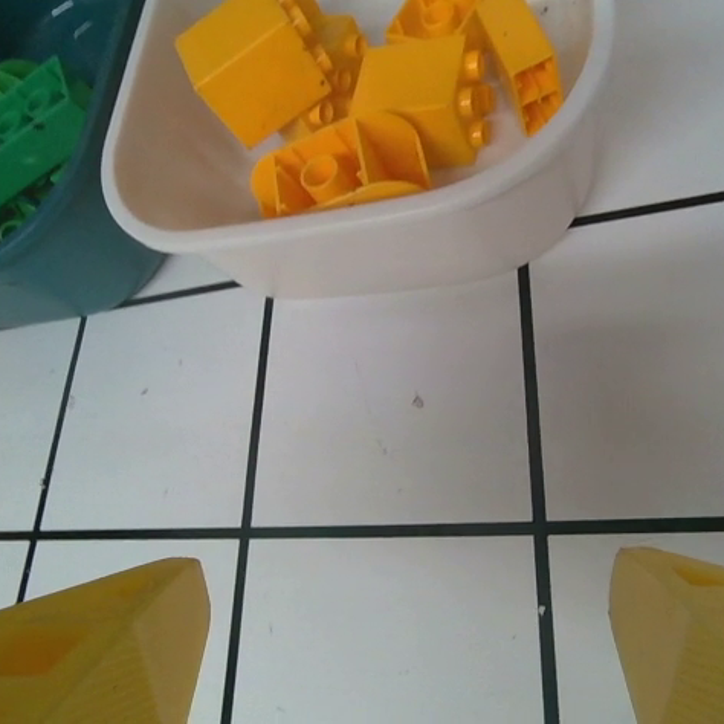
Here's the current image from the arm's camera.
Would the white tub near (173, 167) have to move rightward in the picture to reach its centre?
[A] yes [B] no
A
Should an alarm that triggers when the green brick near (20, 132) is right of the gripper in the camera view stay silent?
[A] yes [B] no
A
